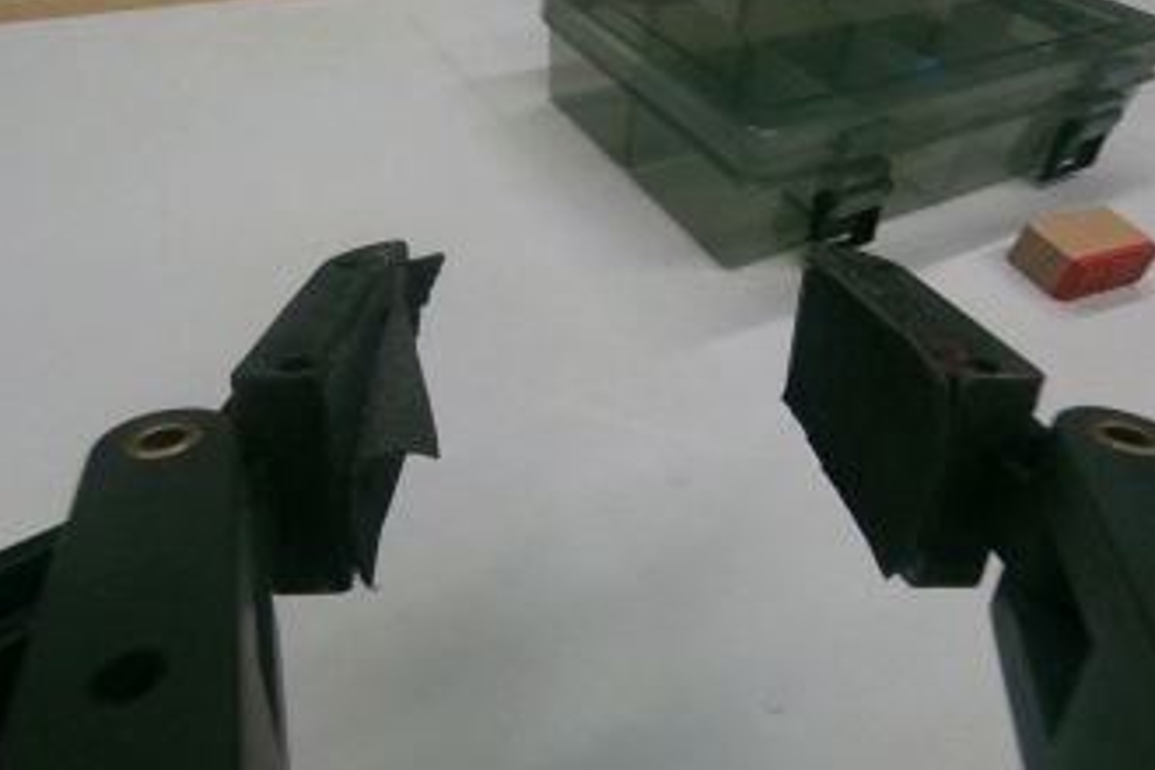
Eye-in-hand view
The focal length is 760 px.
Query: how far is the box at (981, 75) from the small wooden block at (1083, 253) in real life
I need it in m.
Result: 0.065 metres.
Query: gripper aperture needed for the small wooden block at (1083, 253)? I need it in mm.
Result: 27 millimetres.
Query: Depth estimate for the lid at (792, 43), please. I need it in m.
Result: 0.277 metres.
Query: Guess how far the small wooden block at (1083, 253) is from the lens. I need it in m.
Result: 0.233 metres.
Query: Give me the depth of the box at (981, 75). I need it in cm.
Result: 24.2 centimetres.
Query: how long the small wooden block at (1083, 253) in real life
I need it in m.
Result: 0.040 metres.
